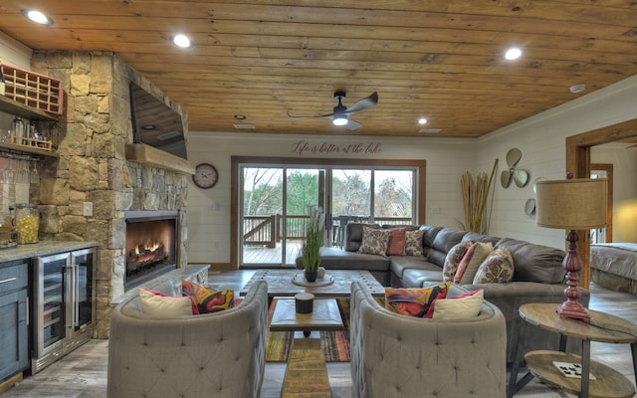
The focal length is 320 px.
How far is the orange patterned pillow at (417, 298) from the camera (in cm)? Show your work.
Opposite edges: (385, 301), (447, 296)
Physical size ≈ 33.6 cm
Size in the image = √((447 - 385)² + (301 - 296)²) = 62 px
Distance = focal length · physical size / size in the image = 320 · 33.6 / 62 = 173.4 cm
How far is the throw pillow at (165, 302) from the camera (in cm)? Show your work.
Opposite edges: (140, 300), (193, 311)
Physical size ≈ 26.9 cm
Size in the image = √((193 - 140)² + (311 - 300)²) = 54 px
Distance = focal length · physical size / size in the image = 320 · 26.9 / 54 = 159.4 cm
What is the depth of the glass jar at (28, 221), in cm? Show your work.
Opposite edges: (27, 203), (27, 243)
Physical size ≈ 33.4 cm
Size in the image = 243 - 203 = 40 px
Distance = focal length · physical size / size in the image = 320 · 33.4 / 40 = 267.2 cm
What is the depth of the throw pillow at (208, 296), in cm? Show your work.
Opposite edges: (181, 293), (234, 305)
Physical size ≈ 30.5 cm
Size in the image = √((234 - 181)² + (305 - 293)²) = 54 px
Distance = focal length · physical size / size in the image = 320 · 30.5 / 54 = 180.7 cm
